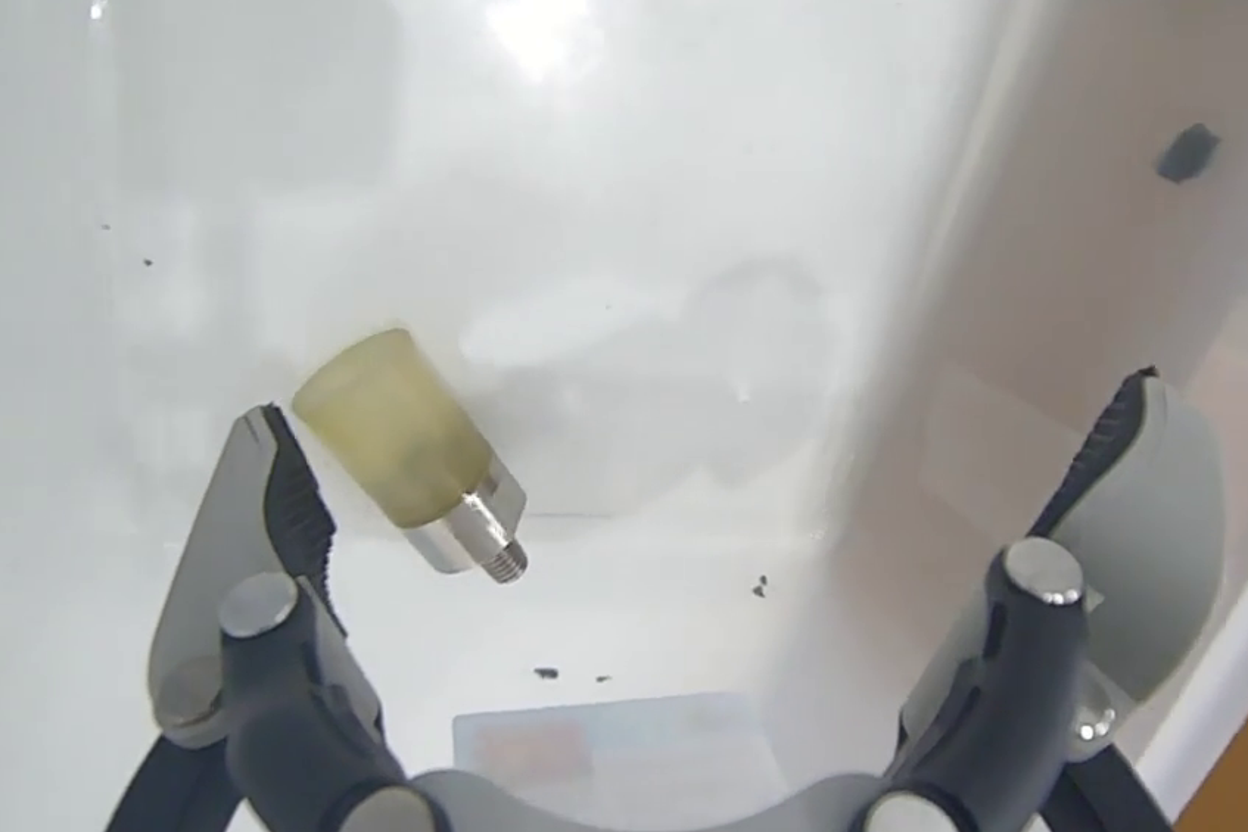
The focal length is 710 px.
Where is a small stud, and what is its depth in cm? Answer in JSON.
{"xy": [414, 473], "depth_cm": 14.5}
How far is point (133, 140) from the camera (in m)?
0.120
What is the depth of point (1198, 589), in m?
0.079
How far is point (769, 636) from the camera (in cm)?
21.6
